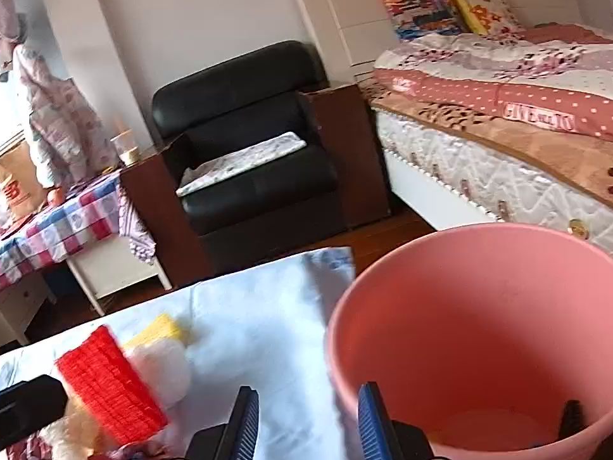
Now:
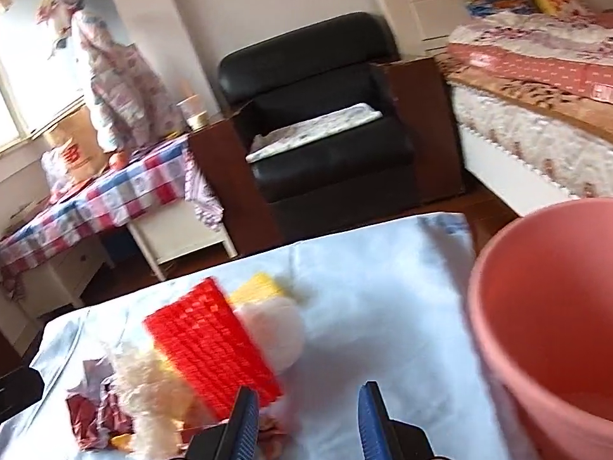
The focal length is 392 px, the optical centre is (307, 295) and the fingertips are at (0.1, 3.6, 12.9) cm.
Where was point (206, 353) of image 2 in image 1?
[103, 390]
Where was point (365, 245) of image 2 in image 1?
[254, 284]
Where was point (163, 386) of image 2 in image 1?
[73, 418]
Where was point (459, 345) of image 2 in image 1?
[321, 376]
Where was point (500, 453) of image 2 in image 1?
out of view
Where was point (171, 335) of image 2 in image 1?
[76, 375]
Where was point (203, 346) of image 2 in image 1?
[100, 384]
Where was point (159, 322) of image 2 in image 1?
[66, 364]
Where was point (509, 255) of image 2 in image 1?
[385, 286]
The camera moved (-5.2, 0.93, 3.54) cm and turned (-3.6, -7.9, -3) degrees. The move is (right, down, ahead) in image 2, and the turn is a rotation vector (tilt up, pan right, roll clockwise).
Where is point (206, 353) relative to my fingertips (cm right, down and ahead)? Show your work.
Same point in image 1: (103, 390)
Lens distortion: too large to triangulate
Depth ≈ 23.8 cm
Right of the camera ≈ -6.3 cm
Down from the camera ≈ 3.6 cm
From the fingertips = (right, down, depth) − fingertips = (-6.3, 3.6, 23.8) − (0.1, 3.6, 12.9) = (-6.4, 0.0, 10.9) cm
If I closed now, would that point be between the fingertips? no
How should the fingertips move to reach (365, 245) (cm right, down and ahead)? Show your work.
Same point in image 1: (254, 284)
Lens distortion: small
Corrected for the turn = (254, 284) rotated by (3.6, 7.9, 3) degrees = (310, 258)
Parallax in x = 310 − 365 = -55 px
Pixels from centre = 310 − 307 = 3 px
Depth = (focal length × move right − pixels from centre × move ahead) ÷ parallax = (392 × (-5.2) − 3 × 3.54) ÷ (-55) = (-2038.4 − 10.62) ÷ (-55) = -2049.02 ÷ (-55) = 37.3 cm
Right of the camera ≈ 5.6 cm
Down from the camera ≈ -4.9 cm
From the fingertips = (right, down, depth) − fingertips = (5.6, -4.9, 37.3) − (0.1, 3.6, 12.9) = (5.5, -8.5, 24.4) cm
If I closed now, would that point be between the fingertips? no
